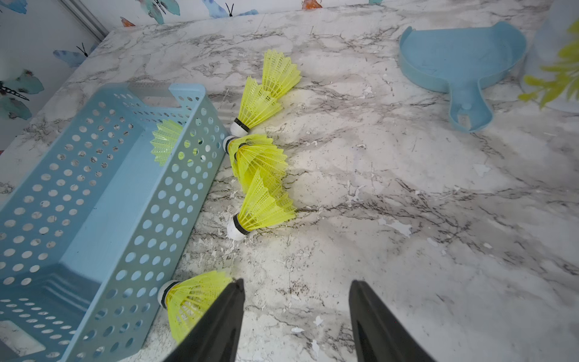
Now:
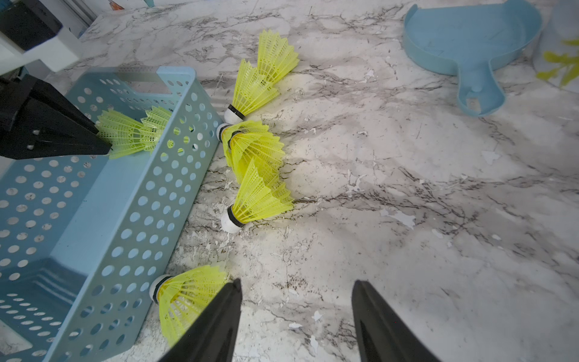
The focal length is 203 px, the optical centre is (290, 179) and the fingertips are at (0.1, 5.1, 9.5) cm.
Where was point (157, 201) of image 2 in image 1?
[167, 210]
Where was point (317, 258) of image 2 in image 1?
[319, 265]
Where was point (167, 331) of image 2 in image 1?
[176, 334]
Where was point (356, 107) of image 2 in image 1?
[355, 121]
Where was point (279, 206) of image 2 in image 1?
[282, 215]
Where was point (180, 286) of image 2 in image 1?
[188, 291]
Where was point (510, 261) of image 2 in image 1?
[500, 268]
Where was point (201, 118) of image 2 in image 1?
[209, 131]
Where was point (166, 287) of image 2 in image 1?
[174, 292]
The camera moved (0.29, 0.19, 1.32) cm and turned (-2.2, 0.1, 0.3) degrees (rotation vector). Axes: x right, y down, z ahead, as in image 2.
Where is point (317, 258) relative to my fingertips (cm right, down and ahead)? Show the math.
Same point in image 1: (319, 265)
Lens distortion: small
Without the rotation = (319, 265) rotated by (2.2, -0.1, -0.3) degrees = (319, 256)
Shift in x = 319 − 317 = 2 px, too small to triangulate
Depth by eye ≈ 20.6 cm
Right of the camera ≈ 2.8 cm
Down from the camera ≈ 7.5 cm
From the fingertips = (right, down, depth) − fingertips = (2.8, 7.5, 20.6) − (0.1, 5.1, 9.5) = (2.7, 2.4, 11.1) cm
Between the fingers? no
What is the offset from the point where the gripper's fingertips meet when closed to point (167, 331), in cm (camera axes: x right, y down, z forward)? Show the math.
Same point in image 1: (176, 334)
Lens distortion: small
Without the rotation = (176, 334) rotated by (2.2, -0.1, -0.3) degrees = (179, 323)
Shift in x = 179 − 167 = 12 px
Pixels from centre = 179 − 290 = -111 px
Depth = (focal length × move right − pixels from centre × move ahead) ÷ shift = (203 × 0.29 − (-111) × 1.32) ÷ 12 = (58.87 − (-146.52)) ÷ 12 = 205.39 ÷ 12 = 17.1 cm
Right of the camera ≈ -10.4 cm
Down from the camera ≈ 11.9 cm
From the fingertips = (right, down, depth) − fingertips = (-10.4, 11.9, 17.1) − (0.1, 5.1, 9.5) = (-10.5, 6.8, 7.6) cm
Between the fingers? no
